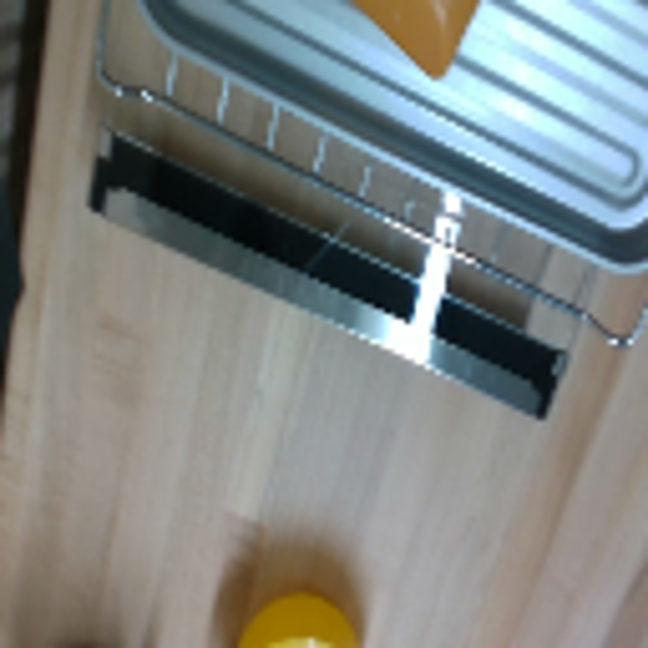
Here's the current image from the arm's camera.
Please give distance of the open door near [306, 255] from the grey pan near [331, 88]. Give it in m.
About 0.074 m apart.

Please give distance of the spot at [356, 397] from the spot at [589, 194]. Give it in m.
About 0.154 m apart.

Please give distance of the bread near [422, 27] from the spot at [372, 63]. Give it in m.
About 0.036 m apart.

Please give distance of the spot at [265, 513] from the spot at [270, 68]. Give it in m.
About 0.211 m apart.

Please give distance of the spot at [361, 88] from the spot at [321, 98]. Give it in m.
About 0.018 m apart.

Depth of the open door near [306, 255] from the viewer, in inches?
Somewhere near 12.7 in.

